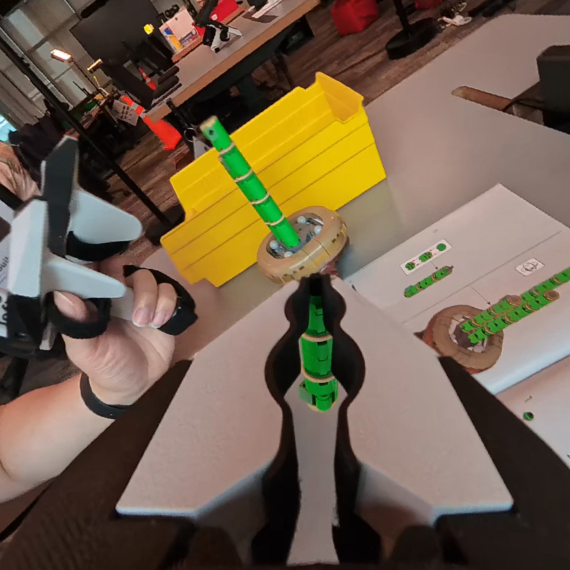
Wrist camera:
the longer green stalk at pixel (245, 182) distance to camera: 37.4 cm
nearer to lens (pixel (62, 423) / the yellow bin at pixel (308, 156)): pixel (62, 423)
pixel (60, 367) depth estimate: 255.6 cm
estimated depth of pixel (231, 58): 156.1 cm
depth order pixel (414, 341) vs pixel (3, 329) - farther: pixel (3, 329)
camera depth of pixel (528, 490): 6.0 cm
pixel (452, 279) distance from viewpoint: 33.3 cm
